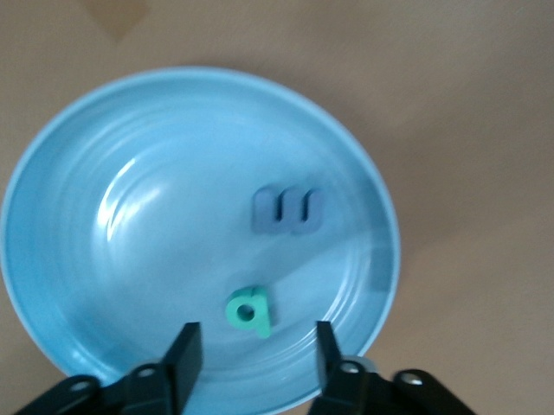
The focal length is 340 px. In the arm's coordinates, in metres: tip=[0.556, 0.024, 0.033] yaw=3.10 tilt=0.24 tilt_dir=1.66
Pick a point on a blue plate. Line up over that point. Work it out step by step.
Blue plate: at (69, 259)
Spot straight below the gripper: (259, 303)
Gap right in the picture ≈ -0.100 m
Gap up in the picture ≈ 0.033 m
Picture right, in the arm's axes = (cos(yaw), sin(yaw)) = (cos(3.10), sin(3.10)) = (-0.999, 0.042)
Picture up, in the arm's axes = (-sin(yaw), cos(yaw)) = (-0.042, -0.999)
Move = gap right × picture right + gap up × picture up = -0.100 × (-0.999, 0.042) + 0.033 × (-0.042, -0.999) = (0.099, -0.037) m
Target = tip + move = (0.556, 0.024) + (0.099, -0.037) = (0.655, -0.013) m
Distance to move = √(0.099² + (-0.037)²) = 0.106 m
Lined up already (within 0.02 m)? 0.106 ≥ 0.02, so no
